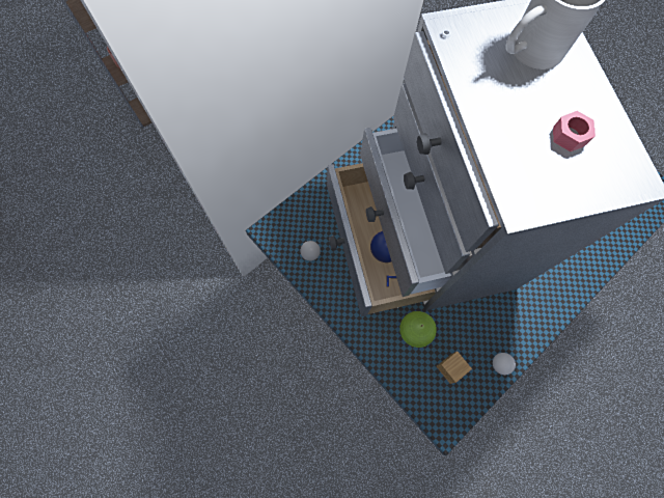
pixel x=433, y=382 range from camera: 33 inches.
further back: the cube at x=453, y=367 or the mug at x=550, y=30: The cube.
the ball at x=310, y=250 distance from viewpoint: 35 inches.
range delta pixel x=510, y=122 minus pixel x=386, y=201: -8 inches.
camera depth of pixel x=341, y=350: 70 inches.
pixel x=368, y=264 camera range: 35 inches.
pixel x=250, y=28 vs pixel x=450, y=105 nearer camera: Pixel x=450, y=105.
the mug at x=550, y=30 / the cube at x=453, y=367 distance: 22 inches.
